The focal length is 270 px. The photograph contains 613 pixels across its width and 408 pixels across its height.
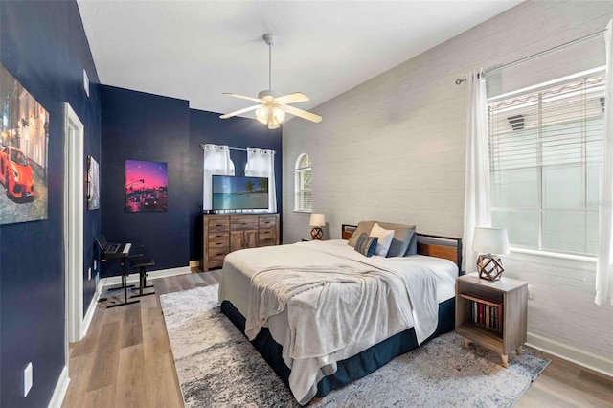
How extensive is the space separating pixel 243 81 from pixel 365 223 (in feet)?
9.45

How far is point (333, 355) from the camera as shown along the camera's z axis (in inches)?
75.2

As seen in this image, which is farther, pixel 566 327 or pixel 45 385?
pixel 566 327

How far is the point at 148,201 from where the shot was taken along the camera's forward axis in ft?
15.5

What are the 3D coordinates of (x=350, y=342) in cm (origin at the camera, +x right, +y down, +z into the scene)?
(31, 99, 196)

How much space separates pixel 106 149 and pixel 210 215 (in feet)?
6.34

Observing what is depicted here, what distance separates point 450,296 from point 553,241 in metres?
1.01

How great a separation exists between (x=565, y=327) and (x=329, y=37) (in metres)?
3.64

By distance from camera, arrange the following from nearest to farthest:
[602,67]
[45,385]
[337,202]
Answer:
[45,385] → [602,67] → [337,202]

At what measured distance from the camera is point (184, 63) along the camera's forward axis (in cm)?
369

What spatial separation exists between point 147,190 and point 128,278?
59.2 inches

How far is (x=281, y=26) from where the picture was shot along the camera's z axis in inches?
115

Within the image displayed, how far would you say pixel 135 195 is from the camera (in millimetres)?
4609

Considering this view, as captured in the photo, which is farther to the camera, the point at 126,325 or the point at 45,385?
the point at 126,325

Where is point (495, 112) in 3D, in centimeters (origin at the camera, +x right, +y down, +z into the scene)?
(197, -95, 287)

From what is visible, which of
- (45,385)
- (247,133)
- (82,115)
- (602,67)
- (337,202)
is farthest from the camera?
(247,133)

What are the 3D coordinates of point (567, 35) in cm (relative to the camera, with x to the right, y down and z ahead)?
(222, -143, 234)

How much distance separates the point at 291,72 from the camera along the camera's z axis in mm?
3980

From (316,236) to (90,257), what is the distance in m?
3.29

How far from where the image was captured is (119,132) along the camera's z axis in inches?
177

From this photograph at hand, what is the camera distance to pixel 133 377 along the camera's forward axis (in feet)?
7.03

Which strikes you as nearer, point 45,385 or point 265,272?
point 45,385

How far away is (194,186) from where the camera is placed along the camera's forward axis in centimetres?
564
